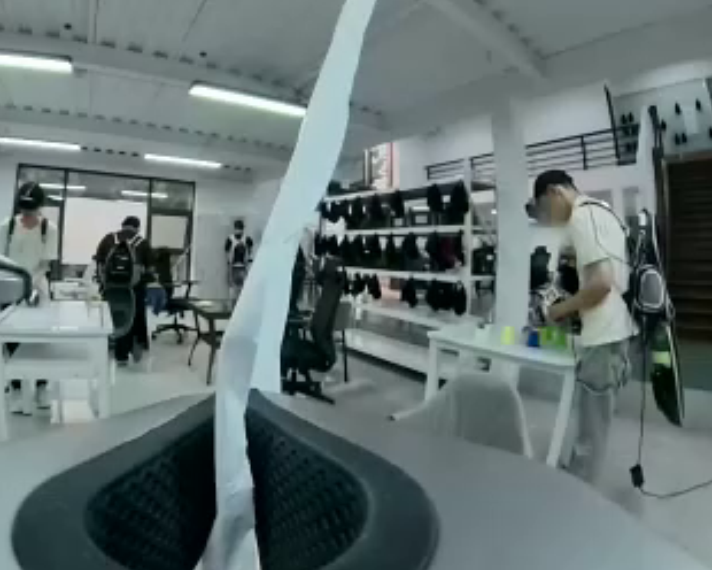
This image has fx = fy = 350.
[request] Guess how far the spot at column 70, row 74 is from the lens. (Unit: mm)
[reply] 2195 mm
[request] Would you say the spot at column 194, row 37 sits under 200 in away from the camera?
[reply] Yes
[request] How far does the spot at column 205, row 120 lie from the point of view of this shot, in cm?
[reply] 382.5 cm
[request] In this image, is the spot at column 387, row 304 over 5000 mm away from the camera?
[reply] No
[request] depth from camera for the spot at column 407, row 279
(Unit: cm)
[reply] 339.6 cm
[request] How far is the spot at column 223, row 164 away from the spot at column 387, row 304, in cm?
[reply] 296.7 cm
